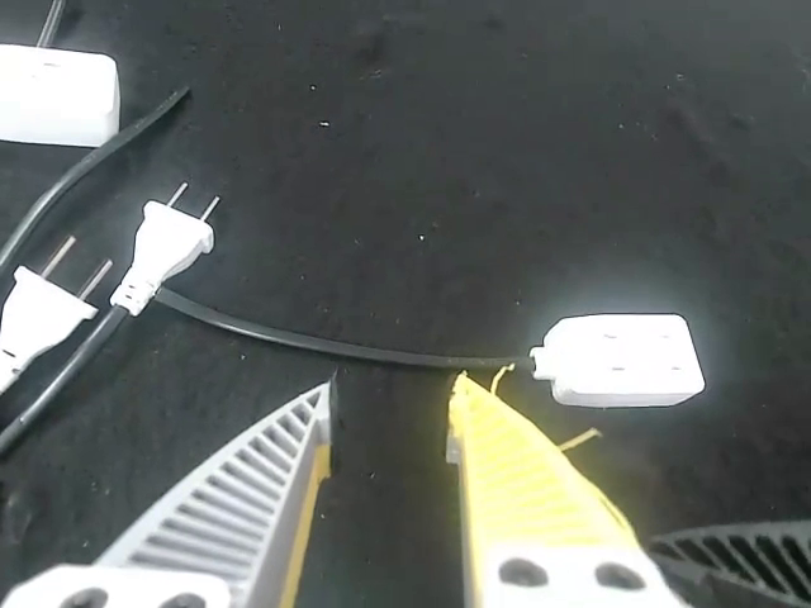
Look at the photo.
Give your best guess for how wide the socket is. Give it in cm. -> around 3.3 centimetres
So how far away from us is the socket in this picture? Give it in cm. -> around 20.5 centimetres
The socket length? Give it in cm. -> around 5.8 centimetres
